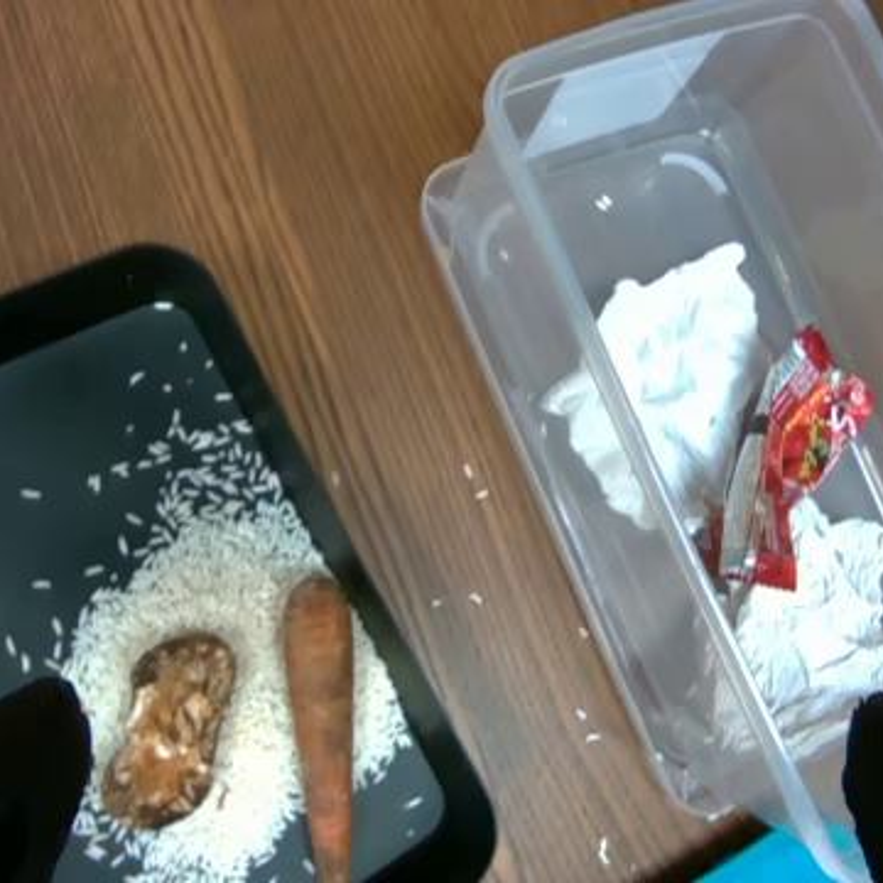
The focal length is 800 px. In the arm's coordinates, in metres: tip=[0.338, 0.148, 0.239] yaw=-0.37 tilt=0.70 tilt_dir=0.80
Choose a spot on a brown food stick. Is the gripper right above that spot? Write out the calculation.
Brown food stick: at (317, 636)
Spot straight below the gripper: (282, 628)
Error right in the image ≈ 0.012 m
Error up in the image ≈ -0.003 m
Image right, in the arm's axes = (cos(yaw), sin(yaw)) = (cos(-0.37), sin(-0.37)) = (0.932, -0.362)
Image up, in the arm's axes = (-sin(yaw), cos(yaw)) = (0.362, 0.932)
Move = error right × image right + error up × image up = 0.012 × (0.932, -0.362) + (-0.003) × (0.362, 0.932) = (0.010, -0.007) m
New position = tip + move = (0.338, 0.148) + (0.010, -0.007) = (0.348, 0.141) m
Distance to move = √(0.010² + (-0.007)²) = 0.012 m
Lined up (within 0.02 m)? 0.012 < 0.02, so yes
